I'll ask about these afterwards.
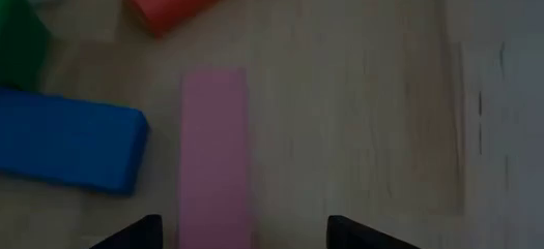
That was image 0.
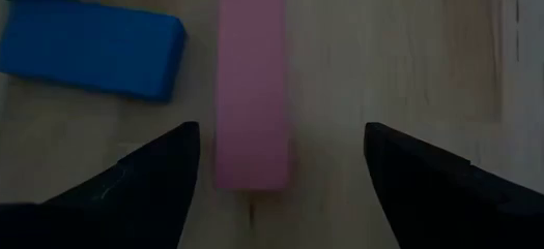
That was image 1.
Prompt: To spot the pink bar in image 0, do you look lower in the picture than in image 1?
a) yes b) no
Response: a

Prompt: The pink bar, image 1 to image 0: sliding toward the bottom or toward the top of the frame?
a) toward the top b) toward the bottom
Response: b

